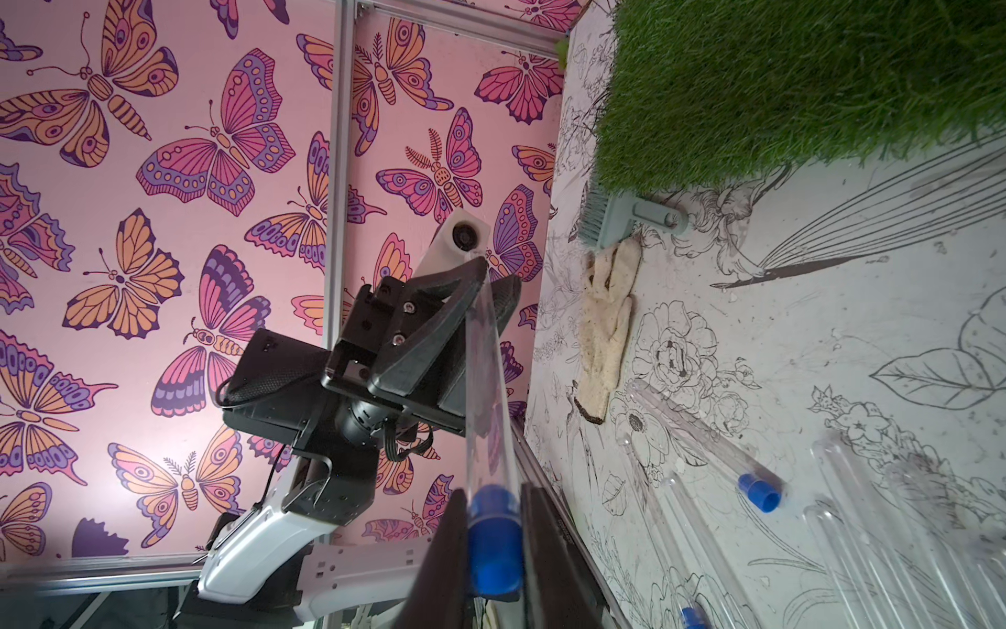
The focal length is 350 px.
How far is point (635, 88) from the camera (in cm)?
34.4
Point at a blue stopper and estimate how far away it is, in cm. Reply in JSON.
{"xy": [763, 494], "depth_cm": 22.6}
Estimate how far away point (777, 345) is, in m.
0.237
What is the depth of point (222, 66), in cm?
59.9
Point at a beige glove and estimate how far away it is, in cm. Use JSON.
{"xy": [609, 276], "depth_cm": 41.8}
